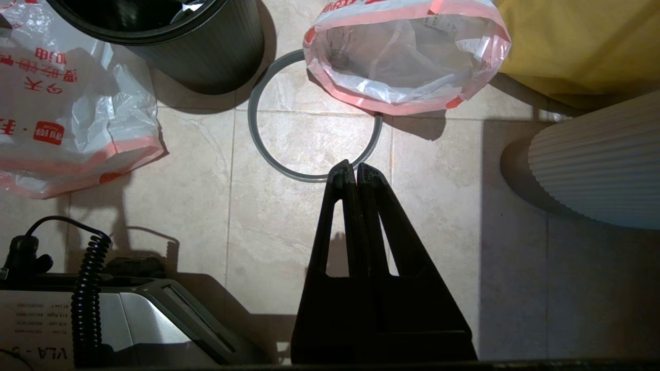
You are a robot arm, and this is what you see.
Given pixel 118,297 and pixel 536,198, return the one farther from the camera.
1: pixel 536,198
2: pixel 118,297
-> 1
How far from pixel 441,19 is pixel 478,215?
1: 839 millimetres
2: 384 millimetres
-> 2
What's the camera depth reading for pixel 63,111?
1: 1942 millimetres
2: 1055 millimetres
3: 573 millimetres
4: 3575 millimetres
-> 3
